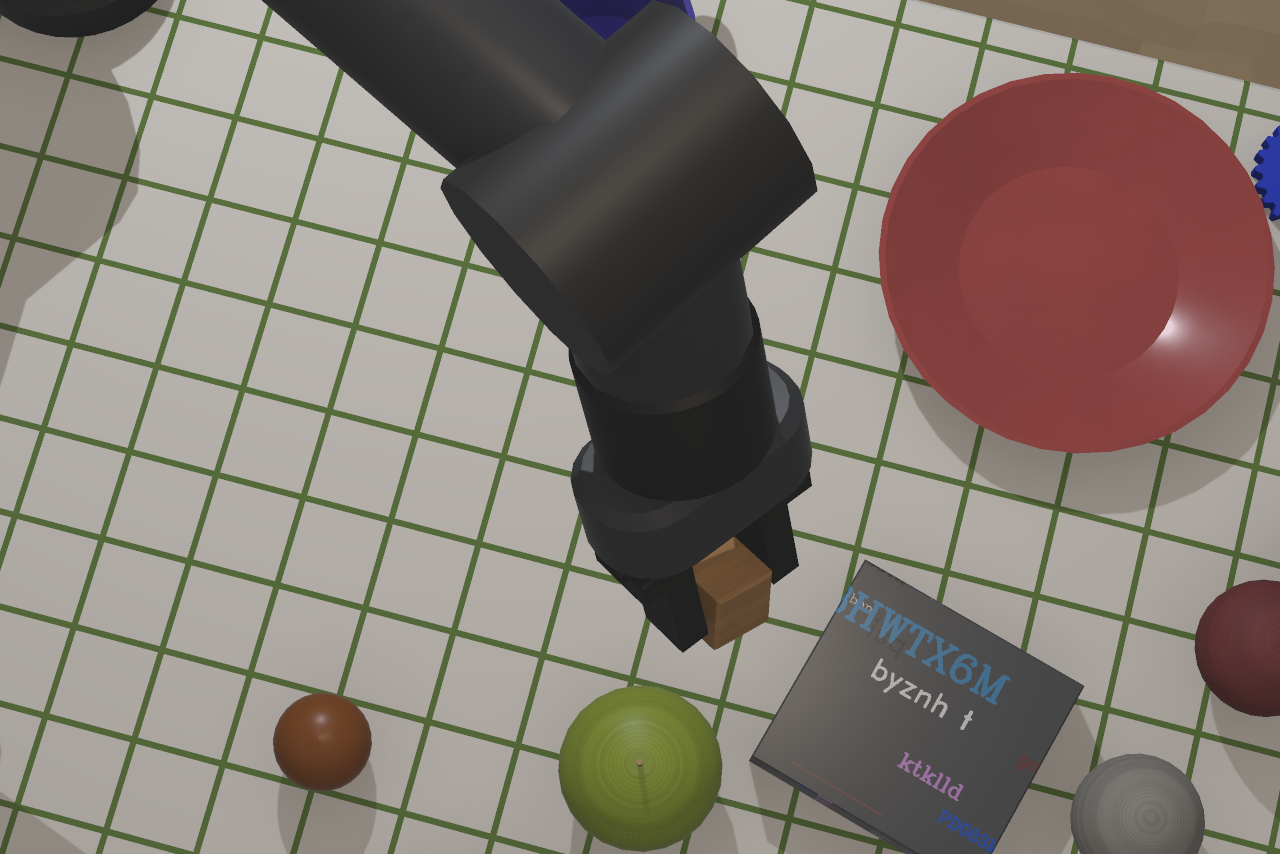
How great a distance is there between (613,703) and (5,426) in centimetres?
31.5

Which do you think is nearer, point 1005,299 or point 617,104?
point 617,104

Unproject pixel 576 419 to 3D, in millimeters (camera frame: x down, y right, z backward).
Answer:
(-3, -29, -1060)

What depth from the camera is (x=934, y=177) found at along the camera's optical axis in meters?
1.06

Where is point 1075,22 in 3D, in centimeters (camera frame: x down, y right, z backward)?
(-35.4, 38.1, -201.6)

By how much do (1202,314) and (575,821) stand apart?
36.7 centimetres

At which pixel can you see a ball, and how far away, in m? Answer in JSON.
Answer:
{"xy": [1137, 809], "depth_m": 0.966}

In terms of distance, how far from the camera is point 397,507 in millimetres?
1052

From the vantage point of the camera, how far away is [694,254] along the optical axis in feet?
2.35

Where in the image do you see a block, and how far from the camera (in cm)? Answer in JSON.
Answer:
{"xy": [732, 592], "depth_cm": 89.1}

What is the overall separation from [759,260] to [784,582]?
0.15 metres

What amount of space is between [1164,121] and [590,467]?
38.3 centimetres

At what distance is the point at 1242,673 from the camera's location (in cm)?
98.2

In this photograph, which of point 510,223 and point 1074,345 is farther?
point 1074,345

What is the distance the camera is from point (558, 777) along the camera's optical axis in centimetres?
102.7

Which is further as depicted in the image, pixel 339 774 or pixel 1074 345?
pixel 1074 345

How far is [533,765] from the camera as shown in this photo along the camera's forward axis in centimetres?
102.8

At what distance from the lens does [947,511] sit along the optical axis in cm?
105.0

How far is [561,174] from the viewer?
701 mm
